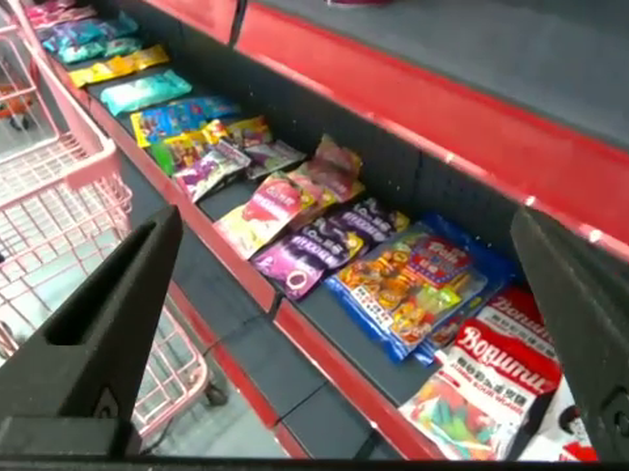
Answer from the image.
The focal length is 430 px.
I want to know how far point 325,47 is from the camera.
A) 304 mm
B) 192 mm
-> A
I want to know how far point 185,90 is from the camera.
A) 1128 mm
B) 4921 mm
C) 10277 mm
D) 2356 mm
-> A
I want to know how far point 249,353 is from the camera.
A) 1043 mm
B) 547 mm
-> A
